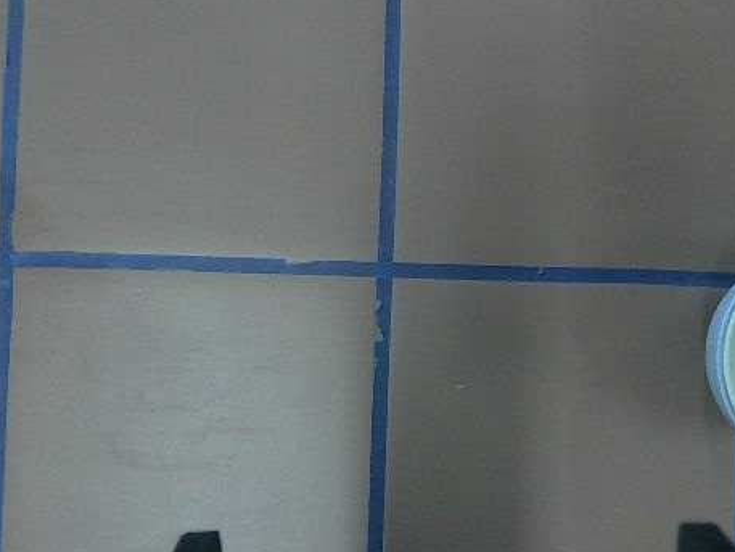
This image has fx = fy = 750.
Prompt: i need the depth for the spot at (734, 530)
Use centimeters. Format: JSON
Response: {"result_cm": 48.5}

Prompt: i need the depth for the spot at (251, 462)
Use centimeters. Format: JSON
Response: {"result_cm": 48.0}

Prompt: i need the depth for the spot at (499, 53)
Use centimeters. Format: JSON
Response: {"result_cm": 48.7}

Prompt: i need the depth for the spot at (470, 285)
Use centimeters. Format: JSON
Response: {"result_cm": 48.4}

